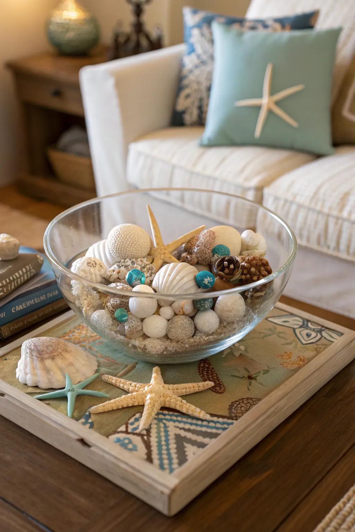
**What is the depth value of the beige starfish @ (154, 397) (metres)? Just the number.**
1.033

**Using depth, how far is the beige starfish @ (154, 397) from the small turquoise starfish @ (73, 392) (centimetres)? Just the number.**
9.8

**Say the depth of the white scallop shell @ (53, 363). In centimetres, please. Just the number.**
107.1

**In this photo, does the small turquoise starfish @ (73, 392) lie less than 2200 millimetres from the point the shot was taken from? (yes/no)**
yes

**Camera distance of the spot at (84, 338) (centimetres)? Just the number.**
116.8

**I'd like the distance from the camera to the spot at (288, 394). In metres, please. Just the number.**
1.059

